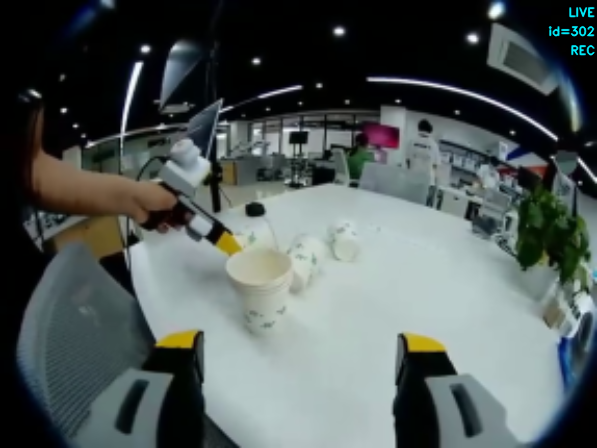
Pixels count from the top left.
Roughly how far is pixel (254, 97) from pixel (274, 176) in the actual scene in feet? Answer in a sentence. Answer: The straight-line distance between pixel (254, 97) and pixel (274, 176) is 7.6 feet.
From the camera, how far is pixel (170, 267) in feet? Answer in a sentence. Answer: The distance from the camera to pixel (170, 267) comes out to 1.2 feet.
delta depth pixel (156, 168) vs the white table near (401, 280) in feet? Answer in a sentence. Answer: With the white table near (401, 280) set to zero depth, pixel (156, 168) sits at 11.7 feet.
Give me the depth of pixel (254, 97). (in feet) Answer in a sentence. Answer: The depth of pixel (254, 97) is 13.2 feet.
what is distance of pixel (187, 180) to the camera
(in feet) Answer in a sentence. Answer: The distance between the lens and pixel (187, 180) is 0.8 feet.
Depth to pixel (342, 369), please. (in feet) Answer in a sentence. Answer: The distance from the camera to pixel (342, 369) is 0.6 feet.
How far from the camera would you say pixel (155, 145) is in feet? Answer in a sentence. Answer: From the lens, pixel (155, 145) is about 13.3 feet away.
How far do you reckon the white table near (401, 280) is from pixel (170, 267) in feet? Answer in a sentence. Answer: distance from the white table near (401, 280) to pixel (170, 267) is roughly 1.6 feet
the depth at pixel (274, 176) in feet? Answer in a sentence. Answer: The distance from the camera to pixel (274, 176) comes out to 16.5 feet.
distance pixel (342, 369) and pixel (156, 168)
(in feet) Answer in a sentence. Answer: The segment joining pixel (342, 369) and pixel (156, 168) has a length of 18.7 feet.
